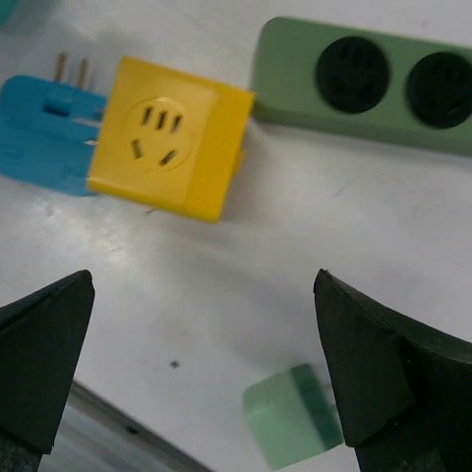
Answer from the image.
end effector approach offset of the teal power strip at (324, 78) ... 9 centimetres
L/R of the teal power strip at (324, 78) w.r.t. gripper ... right
